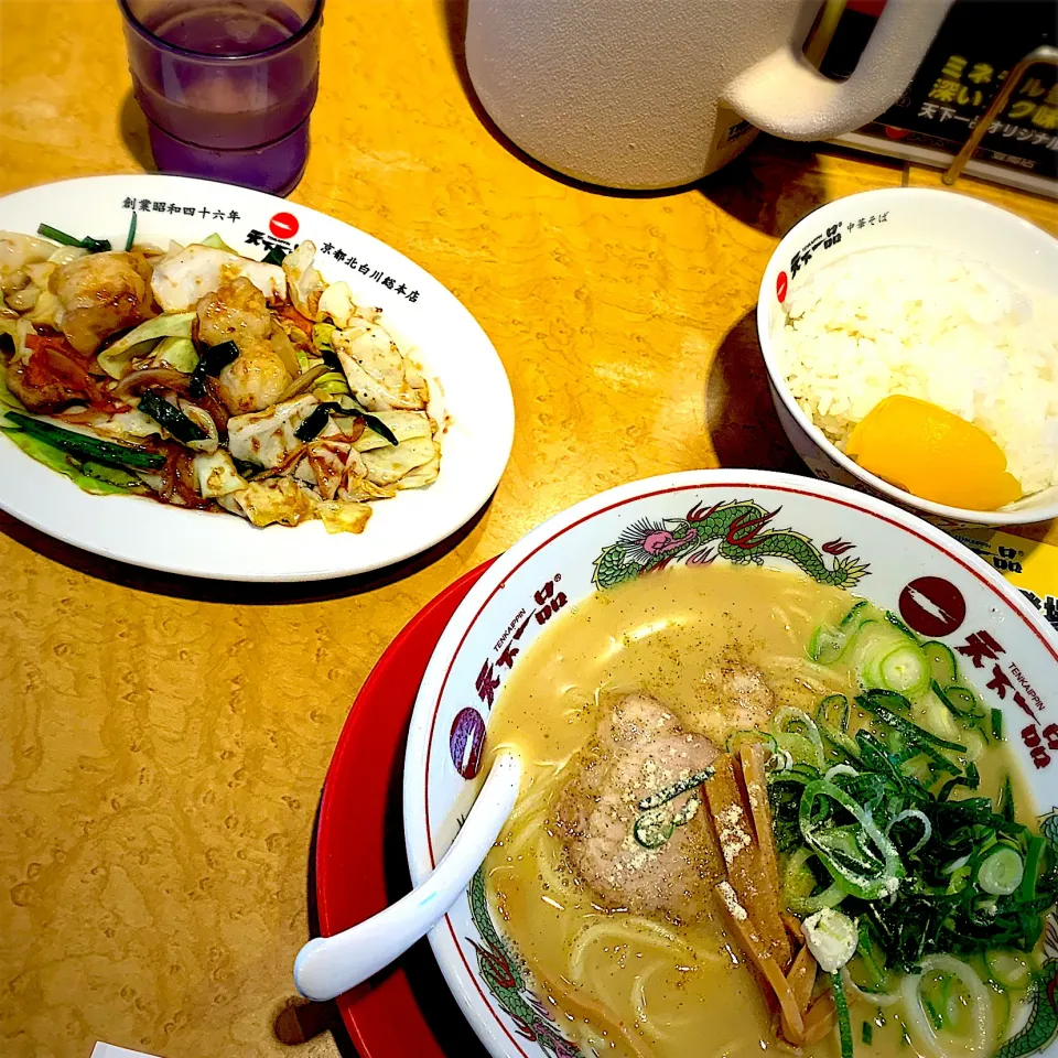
[request] How long is the yellow takuan pickle at 934,455 in reality (centimeters)? Reply in plain English.
[reply] around 6.0 centimetres
[request] How long is the sliced chashu pork at 615,811 in reality (centimeters)? Reply in plain English.
[reply] around 6.4 centimetres
[request] Any idea how wide the sliced chashu pork at 615,811 is (centimeters)? Reply in plain English.
[reply] Roughly 4.3 centimetres.
[request] Out of the spoon handle at 413,908 and the sliced chashu pork at 615,811, which is closer in? Reply in plain English.
[reply] It looks like the spoon handle is nearer.
[request] gripper aperture needed for the yellow takuan pickle at 934,455 (centimeters)? Reply in plain English.
[reply] My estimate is 3.1 centimetres.
[request] How far does the camera sit from the green chive at 72,240 (centimeters)? Reply in plain English.
[reply] 55.2 centimetres.
